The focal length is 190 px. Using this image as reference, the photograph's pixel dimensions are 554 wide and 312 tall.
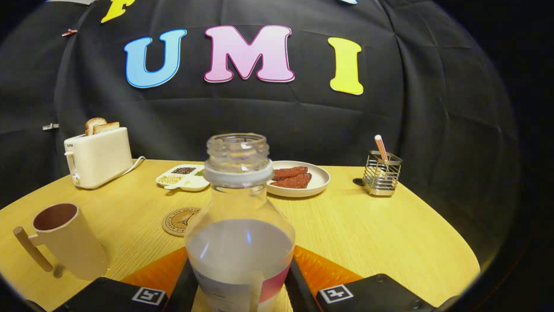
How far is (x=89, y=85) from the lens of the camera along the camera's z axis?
56.8cm

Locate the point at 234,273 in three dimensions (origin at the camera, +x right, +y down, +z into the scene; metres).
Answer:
(-0.018, 0.066, 0.077)

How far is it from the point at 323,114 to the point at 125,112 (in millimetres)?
838

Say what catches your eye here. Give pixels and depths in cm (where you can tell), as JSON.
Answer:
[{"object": "wire holder", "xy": [382, 173]}, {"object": "clear plastic bottle", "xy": [239, 229]}, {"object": "beige cup", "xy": [68, 239]}, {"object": "light wooden table", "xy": [379, 235], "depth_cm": 26.1}, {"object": "divided dish", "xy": [183, 176], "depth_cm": 43.6}, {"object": "toaster", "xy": [99, 155], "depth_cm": 35.7}]

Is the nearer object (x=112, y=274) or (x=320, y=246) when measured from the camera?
(x=112, y=274)

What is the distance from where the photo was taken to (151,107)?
651mm

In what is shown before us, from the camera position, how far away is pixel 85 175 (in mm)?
319

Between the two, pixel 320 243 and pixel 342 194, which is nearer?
pixel 320 243

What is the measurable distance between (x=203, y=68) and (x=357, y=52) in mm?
645

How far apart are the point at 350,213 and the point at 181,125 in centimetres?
67.2

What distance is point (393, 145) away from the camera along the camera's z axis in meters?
0.780

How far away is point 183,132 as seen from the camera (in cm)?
69.2

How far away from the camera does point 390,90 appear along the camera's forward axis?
28.25 inches

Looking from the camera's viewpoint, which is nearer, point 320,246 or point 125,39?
point 320,246

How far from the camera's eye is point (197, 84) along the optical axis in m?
0.652

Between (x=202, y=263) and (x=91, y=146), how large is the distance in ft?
1.674

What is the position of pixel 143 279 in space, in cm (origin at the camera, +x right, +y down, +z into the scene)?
(-7.3, 8.2, 6.8)

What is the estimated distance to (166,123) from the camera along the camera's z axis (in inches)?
26.56
